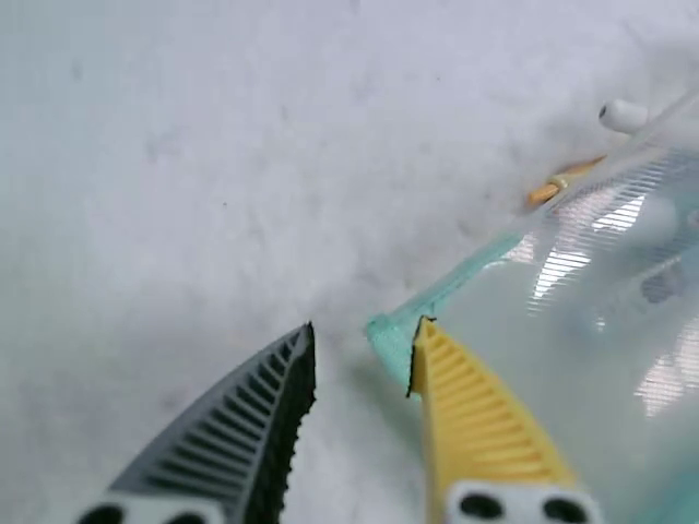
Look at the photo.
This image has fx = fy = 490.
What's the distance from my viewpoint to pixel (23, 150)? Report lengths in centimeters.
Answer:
23.4 centimeters or so.
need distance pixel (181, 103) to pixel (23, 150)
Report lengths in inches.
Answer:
3.0 inches
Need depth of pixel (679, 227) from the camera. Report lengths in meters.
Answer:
Depth: 0.195 meters.
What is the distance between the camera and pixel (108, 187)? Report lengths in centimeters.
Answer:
Roughly 22.8 centimeters.
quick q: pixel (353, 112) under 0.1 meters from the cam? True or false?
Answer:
False
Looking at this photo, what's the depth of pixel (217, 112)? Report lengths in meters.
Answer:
It's roughly 0.236 meters from the lens.
